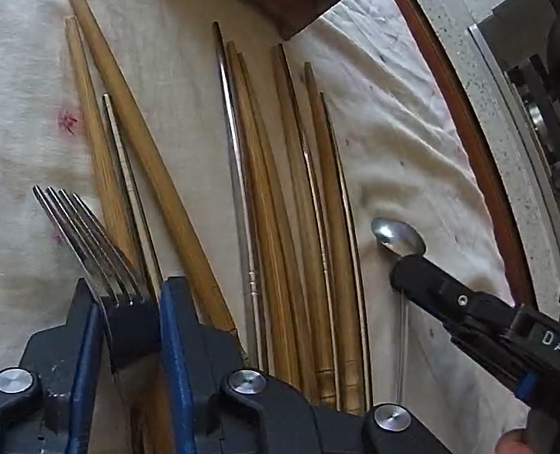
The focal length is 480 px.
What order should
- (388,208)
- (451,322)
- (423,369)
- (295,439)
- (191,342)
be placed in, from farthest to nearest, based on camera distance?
(388,208), (423,369), (451,322), (191,342), (295,439)

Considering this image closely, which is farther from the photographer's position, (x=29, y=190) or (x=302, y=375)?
(x=302, y=375)

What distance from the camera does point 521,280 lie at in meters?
0.488

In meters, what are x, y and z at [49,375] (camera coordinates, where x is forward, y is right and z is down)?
(0.077, -0.040, 0.028)

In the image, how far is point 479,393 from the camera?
325mm

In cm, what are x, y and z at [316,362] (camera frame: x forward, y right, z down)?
(18.7, 1.7, 5.4)

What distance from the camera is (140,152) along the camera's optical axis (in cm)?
14.9

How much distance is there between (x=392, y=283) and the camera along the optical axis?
0.839 ft

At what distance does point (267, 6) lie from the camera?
9.82 inches

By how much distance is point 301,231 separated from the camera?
0.683ft

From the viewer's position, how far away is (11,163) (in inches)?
4.50

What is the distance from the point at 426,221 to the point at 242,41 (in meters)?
0.183

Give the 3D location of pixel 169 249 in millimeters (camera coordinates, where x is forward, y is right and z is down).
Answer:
(150, -35, 7)

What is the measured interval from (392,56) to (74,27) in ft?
1.123

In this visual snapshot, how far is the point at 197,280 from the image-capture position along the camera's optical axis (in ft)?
0.491

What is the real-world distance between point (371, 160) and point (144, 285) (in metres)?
0.195

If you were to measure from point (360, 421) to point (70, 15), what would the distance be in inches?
6.20

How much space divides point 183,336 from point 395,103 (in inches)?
12.40

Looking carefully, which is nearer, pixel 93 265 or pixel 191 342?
pixel 191 342

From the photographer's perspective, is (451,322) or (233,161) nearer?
(233,161)

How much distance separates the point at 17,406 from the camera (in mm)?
68

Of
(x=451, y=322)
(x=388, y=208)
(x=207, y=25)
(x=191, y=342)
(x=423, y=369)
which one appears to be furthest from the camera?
(x=388, y=208)

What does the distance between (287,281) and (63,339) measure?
0.108 metres
